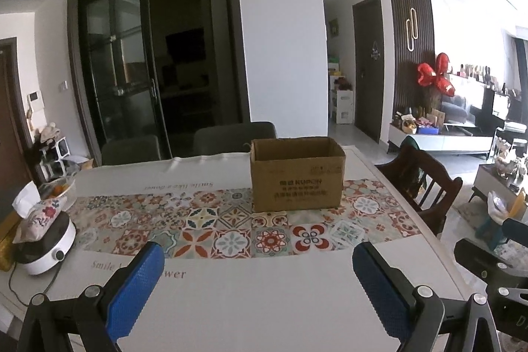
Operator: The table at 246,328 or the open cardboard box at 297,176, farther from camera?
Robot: open cardboard box
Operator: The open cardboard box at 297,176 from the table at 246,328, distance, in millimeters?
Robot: 353
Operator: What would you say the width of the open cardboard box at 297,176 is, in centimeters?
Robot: 22.7
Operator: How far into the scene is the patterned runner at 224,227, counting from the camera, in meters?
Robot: 0.556
